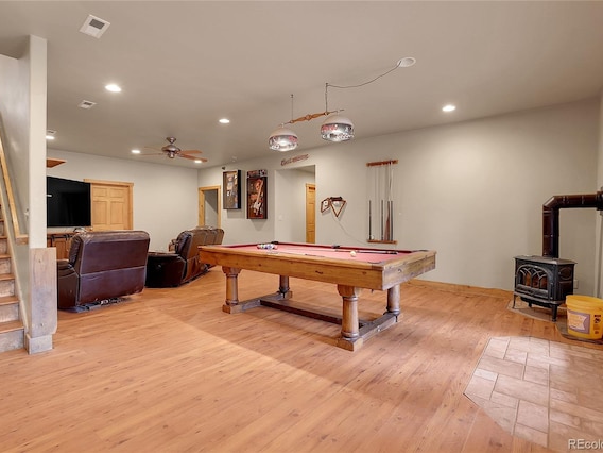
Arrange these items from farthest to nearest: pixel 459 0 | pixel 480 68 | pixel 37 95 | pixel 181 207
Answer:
pixel 181 207 > pixel 480 68 > pixel 37 95 > pixel 459 0

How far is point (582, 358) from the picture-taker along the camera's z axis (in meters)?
2.73

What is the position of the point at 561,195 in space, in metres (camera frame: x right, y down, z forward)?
(3.46, -0.42, 4.33)

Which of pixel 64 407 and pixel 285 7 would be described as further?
pixel 285 7

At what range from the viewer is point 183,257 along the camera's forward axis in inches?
208

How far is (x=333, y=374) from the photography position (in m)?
2.42

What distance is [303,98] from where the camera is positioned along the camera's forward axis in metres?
4.16

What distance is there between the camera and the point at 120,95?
4036 mm

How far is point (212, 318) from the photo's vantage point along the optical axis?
3744 millimetres

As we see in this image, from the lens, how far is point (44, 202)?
110 inches

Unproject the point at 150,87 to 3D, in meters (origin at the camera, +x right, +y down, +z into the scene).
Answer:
(-1.82, -1.66, 3.83)

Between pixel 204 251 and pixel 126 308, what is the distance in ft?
4.16

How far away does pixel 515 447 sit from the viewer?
65.6 inches

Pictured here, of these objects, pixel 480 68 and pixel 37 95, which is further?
pixel 480 68

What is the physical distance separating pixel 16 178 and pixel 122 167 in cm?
541

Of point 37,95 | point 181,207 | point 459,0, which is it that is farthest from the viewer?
point 181,207

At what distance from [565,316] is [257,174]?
21.5 feet

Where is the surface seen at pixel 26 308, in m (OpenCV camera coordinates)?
(-2.48, 0.74, 2.86)

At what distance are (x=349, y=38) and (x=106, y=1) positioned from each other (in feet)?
6.18

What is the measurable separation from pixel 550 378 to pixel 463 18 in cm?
280

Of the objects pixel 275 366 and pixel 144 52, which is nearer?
pixel 275 366

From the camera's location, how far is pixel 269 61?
317 cm

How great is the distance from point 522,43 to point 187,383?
12.9 ft
